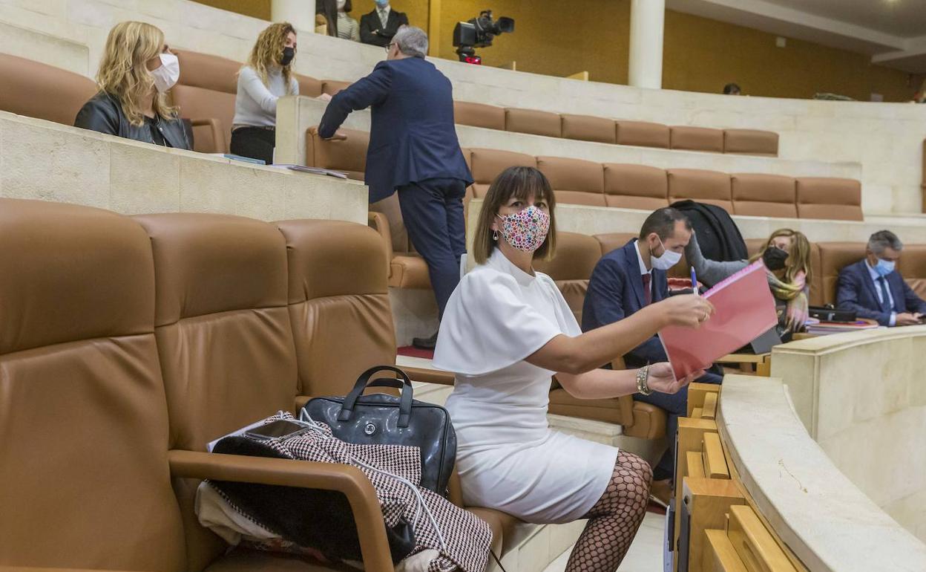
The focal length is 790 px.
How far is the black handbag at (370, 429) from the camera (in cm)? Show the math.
Endpoints: (302, 406), (448, 488)
Real size ≈ 30.4 cm
Apparent size = √((448 - 302)² + (488 - 406)²) = 167 px
Depth = focal length × real size / apparent size = 790 × 30.4 / 167 = 143.8 cm
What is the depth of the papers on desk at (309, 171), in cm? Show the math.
Endpoints: (272, 164), (348, 177)
Real size ≈ 21.4 cm
Apparent size = √((348 - 272)² + (177 - 164)²) = 77 px
Depth = focal length × real size / apparent size = 790 × 21.4 / 77 = 219.6 cm
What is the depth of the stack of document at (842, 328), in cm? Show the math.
Endpoints: (806, 332), (877, 323)
Real size ≈ 31.3 cm
Apparent size = √((877 - 806)² + (332 - 323)²) = 72 px
Depth = focal length × real size / apparent size = 790 × 31.3 / 72 = 343.4 cm
